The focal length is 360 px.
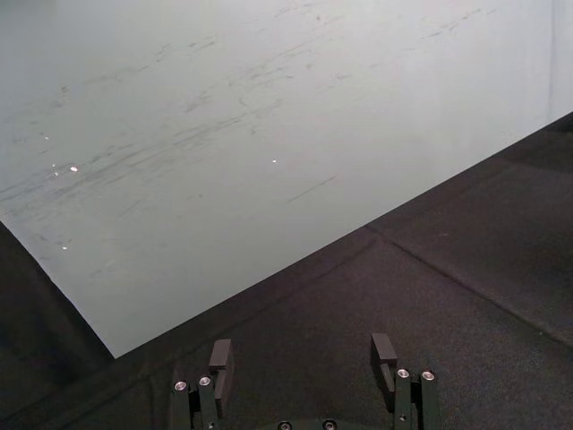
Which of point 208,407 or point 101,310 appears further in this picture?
point 101,310

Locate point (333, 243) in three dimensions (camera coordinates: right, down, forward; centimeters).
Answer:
(7.9, 5.1, 64.2)

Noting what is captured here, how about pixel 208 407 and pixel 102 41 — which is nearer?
pixel 208 407

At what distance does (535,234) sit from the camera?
40.3cm

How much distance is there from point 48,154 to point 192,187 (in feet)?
0.85

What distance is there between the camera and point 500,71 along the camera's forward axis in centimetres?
71.0

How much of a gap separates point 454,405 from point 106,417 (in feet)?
1.42

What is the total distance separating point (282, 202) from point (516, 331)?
45.7 cm

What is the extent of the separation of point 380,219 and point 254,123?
0.931ft

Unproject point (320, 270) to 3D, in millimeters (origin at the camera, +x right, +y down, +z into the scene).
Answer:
(48, 88, 561)

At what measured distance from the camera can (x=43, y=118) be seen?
2.029ft

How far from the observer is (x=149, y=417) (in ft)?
1.43

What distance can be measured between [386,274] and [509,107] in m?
0.53

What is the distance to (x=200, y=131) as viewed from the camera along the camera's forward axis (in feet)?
2.10

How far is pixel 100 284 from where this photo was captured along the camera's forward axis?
0.68 meters

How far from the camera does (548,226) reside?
15.97 inches

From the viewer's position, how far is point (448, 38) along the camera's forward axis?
0.66m

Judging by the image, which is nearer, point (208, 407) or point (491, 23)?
point (208, 407)

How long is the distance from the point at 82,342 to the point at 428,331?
2.042 ft

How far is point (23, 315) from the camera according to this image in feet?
2.02

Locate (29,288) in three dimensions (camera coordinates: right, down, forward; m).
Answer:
(-0.466, 0.132, 0.630)
